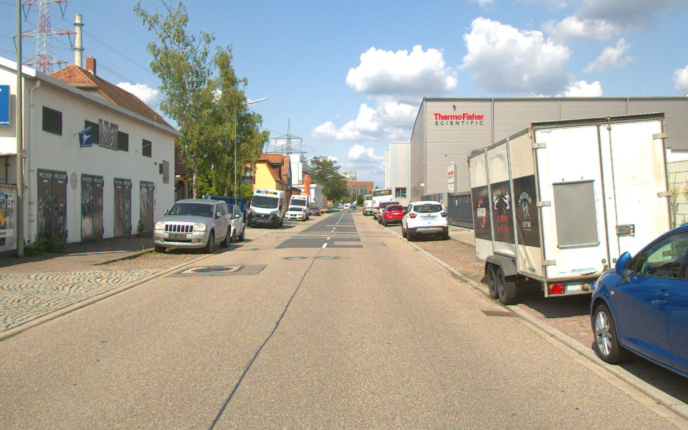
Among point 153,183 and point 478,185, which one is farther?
point 153,183

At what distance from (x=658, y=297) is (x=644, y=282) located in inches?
17.5

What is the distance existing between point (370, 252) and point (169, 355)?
15376 mm

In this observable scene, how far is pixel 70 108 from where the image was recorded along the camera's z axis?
19.9 meters

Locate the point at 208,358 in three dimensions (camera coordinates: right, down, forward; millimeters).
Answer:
(-1406, 1420, 6820)

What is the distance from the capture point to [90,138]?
20.2m

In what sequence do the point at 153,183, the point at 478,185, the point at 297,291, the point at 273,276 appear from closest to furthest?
the point at 297,291 → the point at 478,185 → the point at 273,276 → the point at 153,183

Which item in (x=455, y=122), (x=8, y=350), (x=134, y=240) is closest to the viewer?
(x=8, y=350)

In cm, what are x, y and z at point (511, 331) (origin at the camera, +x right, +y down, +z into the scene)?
(219, 145, 846)

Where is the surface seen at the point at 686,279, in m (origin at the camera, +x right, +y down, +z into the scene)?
(2.80, 0.50, 5.23)

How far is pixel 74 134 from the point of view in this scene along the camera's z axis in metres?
20.2

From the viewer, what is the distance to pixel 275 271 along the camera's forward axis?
1570 cm

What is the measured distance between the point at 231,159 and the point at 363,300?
4013cm

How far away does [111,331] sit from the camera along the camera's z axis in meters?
8.75

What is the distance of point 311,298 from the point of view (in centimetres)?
1098

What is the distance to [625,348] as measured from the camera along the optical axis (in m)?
6.35

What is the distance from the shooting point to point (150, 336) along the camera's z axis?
8.20 metres

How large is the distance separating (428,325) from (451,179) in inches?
1599

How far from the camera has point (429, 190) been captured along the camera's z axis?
58.6 m

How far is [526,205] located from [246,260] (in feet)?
36.3

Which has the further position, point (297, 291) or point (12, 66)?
point (12, 66)

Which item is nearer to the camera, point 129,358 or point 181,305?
point 129,358

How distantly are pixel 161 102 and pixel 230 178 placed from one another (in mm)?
10846
